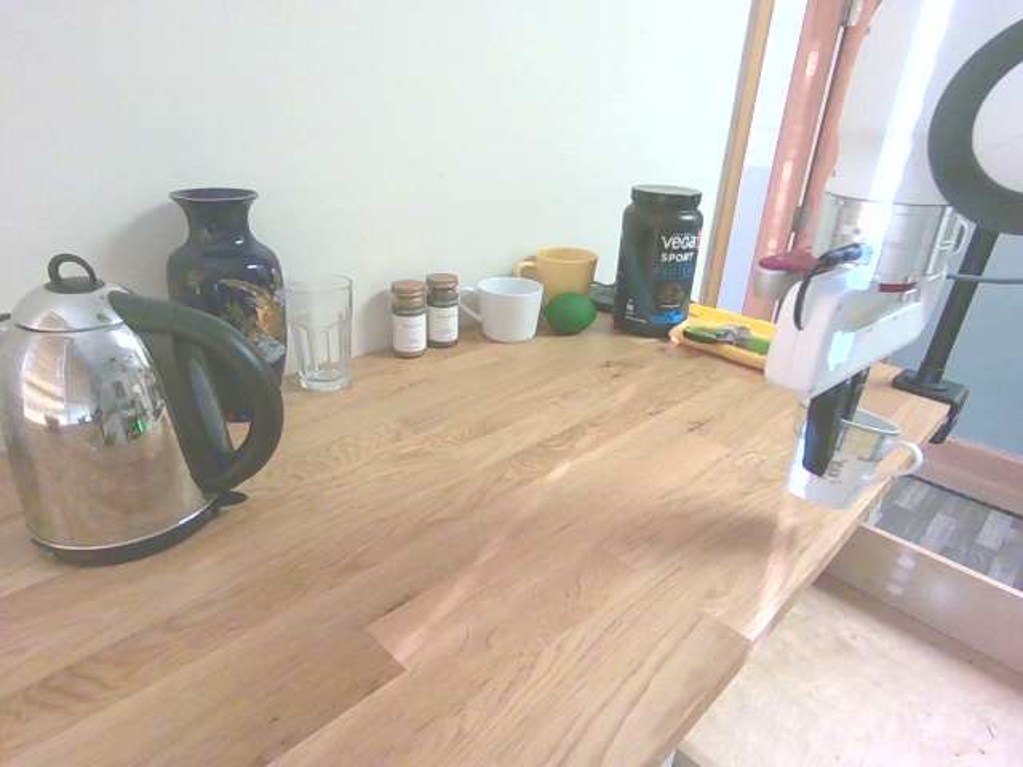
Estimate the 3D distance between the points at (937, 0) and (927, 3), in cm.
0.5
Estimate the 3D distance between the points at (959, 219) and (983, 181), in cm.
12.7
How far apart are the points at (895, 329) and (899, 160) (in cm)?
14.3
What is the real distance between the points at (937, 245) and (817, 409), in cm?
14.7
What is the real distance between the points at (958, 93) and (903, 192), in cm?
9.4
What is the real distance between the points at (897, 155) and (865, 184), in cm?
2.3
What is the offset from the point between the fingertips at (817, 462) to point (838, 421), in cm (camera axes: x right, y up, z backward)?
-0.2, 3.7, 3.6
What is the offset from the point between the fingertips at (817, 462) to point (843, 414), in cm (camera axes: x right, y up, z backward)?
0.3, 4.2, 3.5
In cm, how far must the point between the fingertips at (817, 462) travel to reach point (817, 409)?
5.7
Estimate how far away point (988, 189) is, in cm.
29.5
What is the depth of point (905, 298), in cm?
47.2
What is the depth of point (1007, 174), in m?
0.28
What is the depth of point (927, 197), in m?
0.39
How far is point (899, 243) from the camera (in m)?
0.40
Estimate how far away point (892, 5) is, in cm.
37.3
